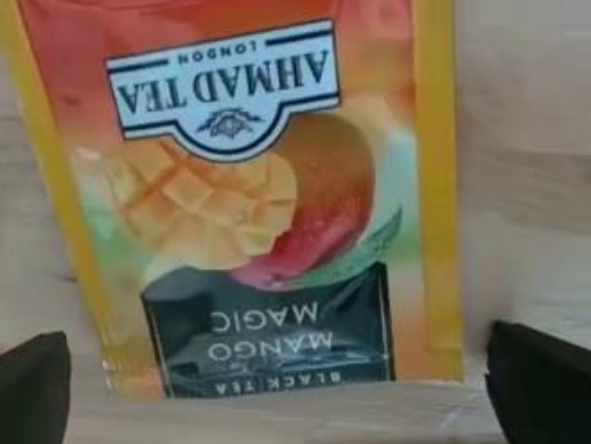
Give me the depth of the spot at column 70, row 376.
9.8 centimetres.
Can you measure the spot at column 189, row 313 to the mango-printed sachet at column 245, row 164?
2.8 centimetres.
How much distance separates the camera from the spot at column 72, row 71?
8.0 centimetres.
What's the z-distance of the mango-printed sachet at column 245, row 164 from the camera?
8.4 centimetres.
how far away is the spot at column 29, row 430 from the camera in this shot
8.1 centimetres.
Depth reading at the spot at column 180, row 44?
7.8 centimetres.
